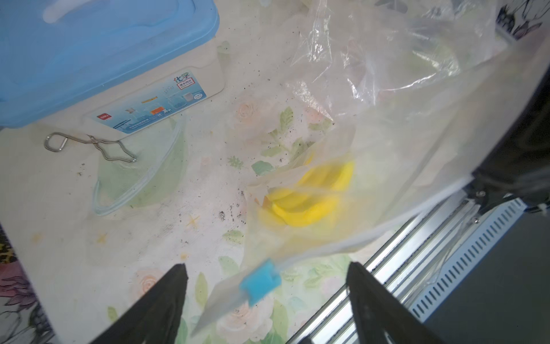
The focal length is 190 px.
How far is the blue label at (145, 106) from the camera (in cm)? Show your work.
True size ≈ 18.2 cm
Edges: (106, 125), (198, 82)
Apparent size = √((198 − 106)² + (125 − 82)²) = 102 px
Depth = focal length × true size ÷ apparent size = 190 × 18.2 ÷ 102 = 33.9 cm
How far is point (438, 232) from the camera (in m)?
0.38
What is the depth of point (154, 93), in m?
0.34
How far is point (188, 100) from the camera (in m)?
0.40
